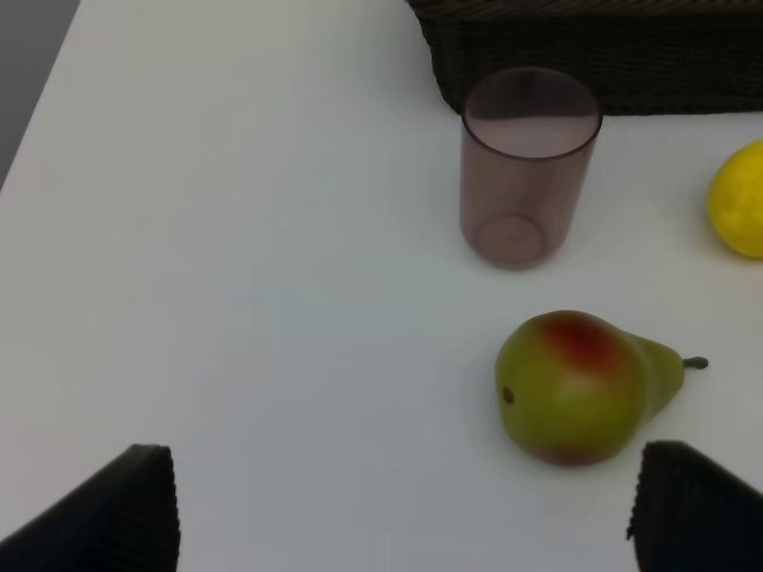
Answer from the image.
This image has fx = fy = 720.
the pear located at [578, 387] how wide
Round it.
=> The estimated width of the pear located at [578, 387] is 6 centimetres.
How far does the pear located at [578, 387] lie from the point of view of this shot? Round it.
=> Measured from the camera, the pear located at [578, 387] is 28 centimetres away.
